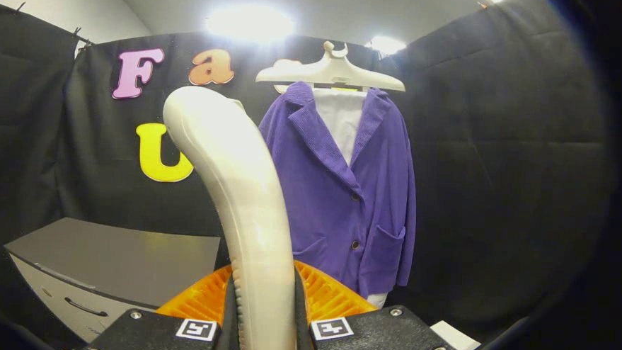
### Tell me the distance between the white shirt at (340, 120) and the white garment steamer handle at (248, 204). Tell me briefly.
The white shirt at (340, 120) and the white garment steamer handle at (248, 204) are 38.9 centimetres apart.

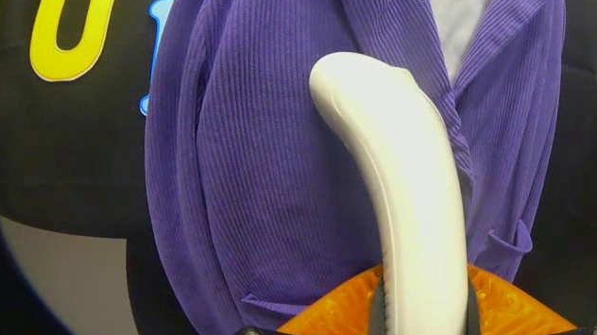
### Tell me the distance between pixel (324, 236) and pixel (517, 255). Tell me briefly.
Pixel (324, 236) and pixel (517, 255) are 22.3 centimetres apart.

